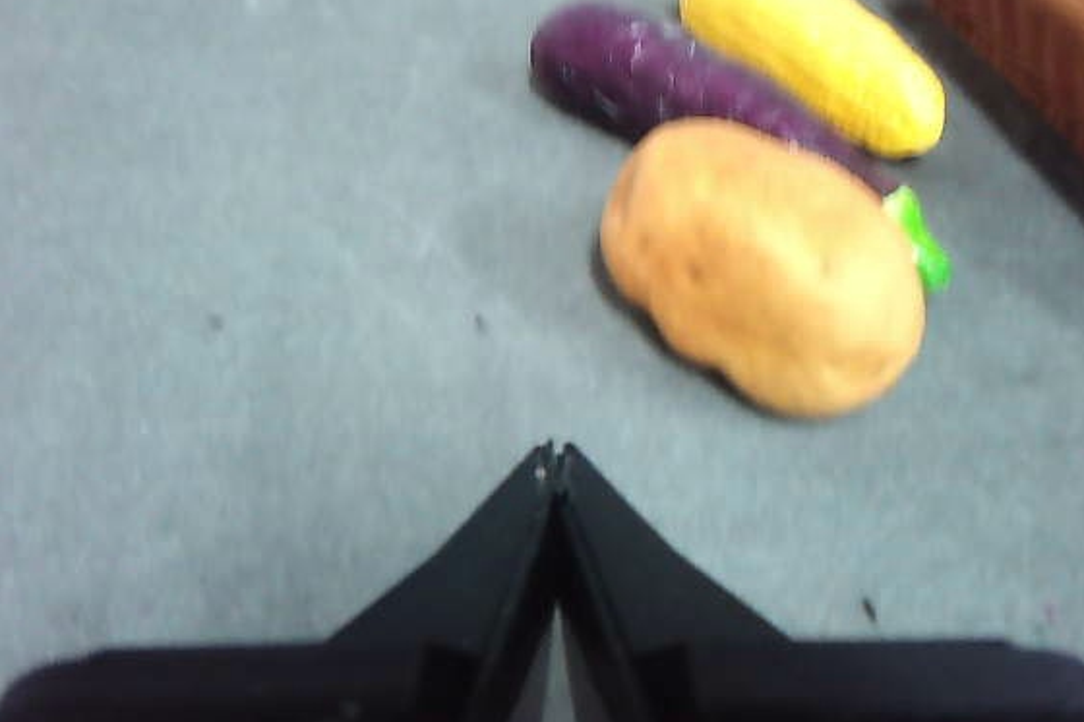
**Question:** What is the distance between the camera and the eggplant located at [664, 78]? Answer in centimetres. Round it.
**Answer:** 30 centimetres

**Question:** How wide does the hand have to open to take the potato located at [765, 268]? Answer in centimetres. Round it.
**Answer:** 6 centimetres

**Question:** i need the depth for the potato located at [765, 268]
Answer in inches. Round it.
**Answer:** 8 inches

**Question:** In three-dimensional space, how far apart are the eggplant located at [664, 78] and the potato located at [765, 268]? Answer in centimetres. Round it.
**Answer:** 11 centimetres

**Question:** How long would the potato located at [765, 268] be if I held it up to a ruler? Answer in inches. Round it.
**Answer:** 4 inches

